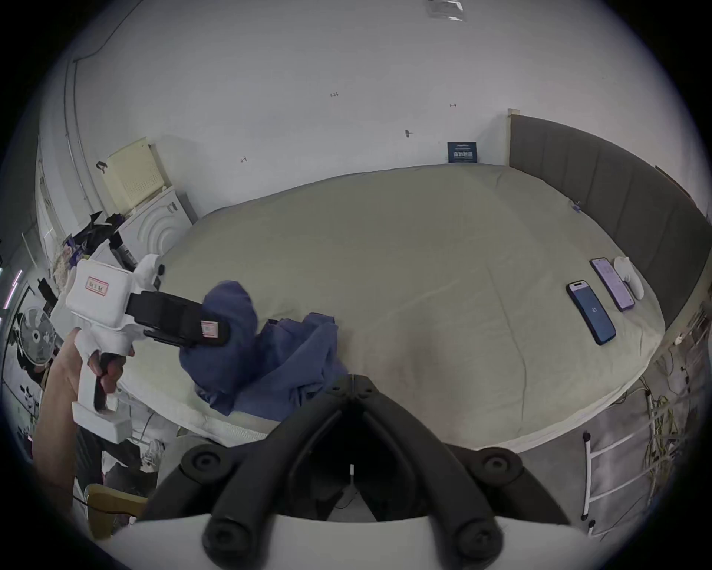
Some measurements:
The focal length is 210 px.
[request] the depth at the spot at pixel (x=366, y=325), in cm?
[reply] 34.6cm.
[request] Which is nearer to us in this shot, the spot at pixel (x=469, y=330) or the spot at pixel (x=283, y=292)?
[reply] The spot at pixel (x=469, y=330).
[request] Distance, the spot at pixel (x=458, y=377) to the spot at pixel (x=366, y=325), in cm?
[reply] 16.8cm.
[request] So how far away from us is the spot at pixel (x=498, y=292) in this picture, in cm?
[reply] 33.1cm.
[request] Depth to the spot at pixel (x=458, y=377), please. (in cm)
[reply] 25.5cm.
